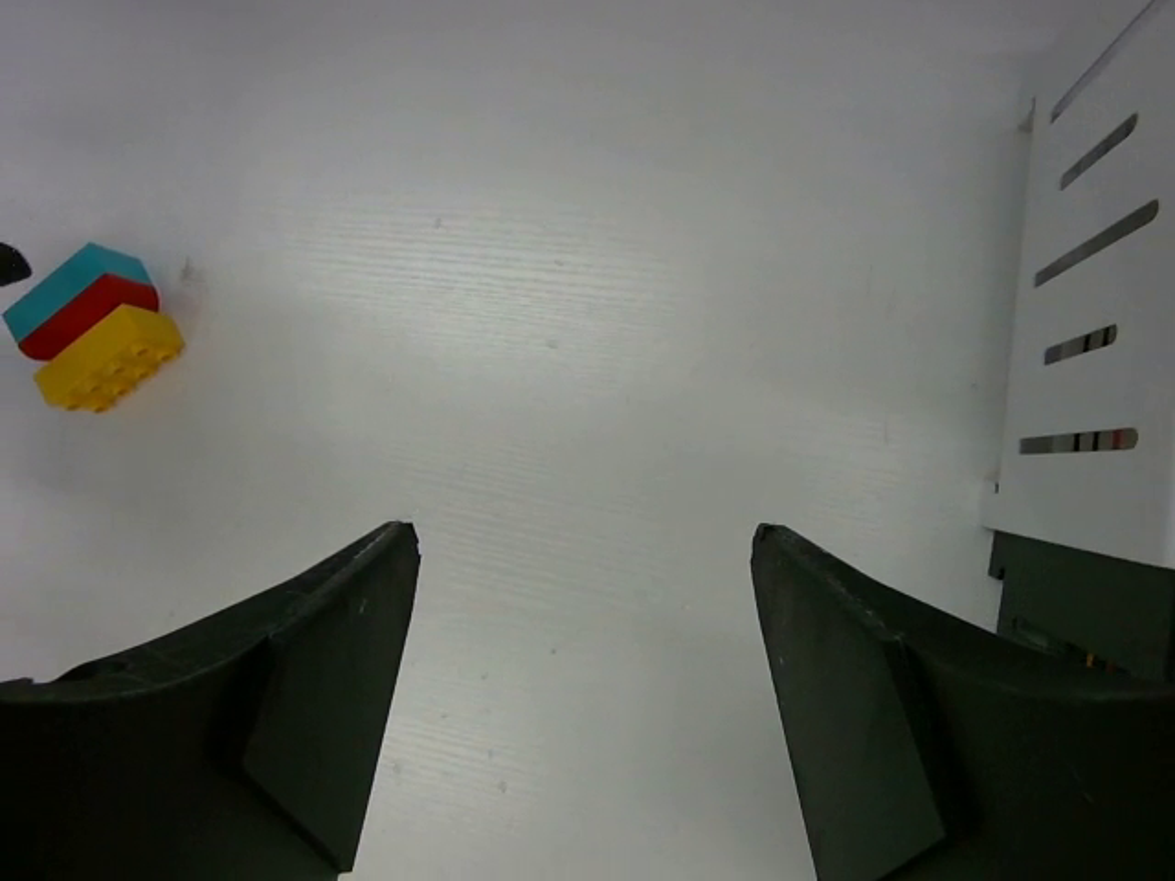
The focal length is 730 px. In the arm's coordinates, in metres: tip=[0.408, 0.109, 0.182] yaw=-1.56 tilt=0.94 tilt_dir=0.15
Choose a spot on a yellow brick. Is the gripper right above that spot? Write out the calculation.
Yellow brick: pixel (103, 366)
Where the gripper would land: (662, 511)
Gap right in the picture ~ -0.271 m
Gap up in the picture ~ 0.071 m
Picture right, in the arm's axes = (cos(yaw), sin(yaw)) = (cos(-1.56), sin(-1.56)) = (0.011, -1.000)
Picture up, in the arm's axes = (-sin(yaw), cos(yaw)) = (1.000, 0.011)
Move = gap right * picture right + gap up * picture up = -0.271 * (0.011, -1.000) + 0.071 * (1.000, 0.011) = (0.068, 0.272) m
Target = tip + move = (0.408, 0.109) + (0.068, 0.272) = (0.476, 0.381) m
Length of the move = sqrt(0.068**2 + 0.272**2) = 0.280 m
Lined up (within 0.02 m)? 0.280 >= 0.02, so no
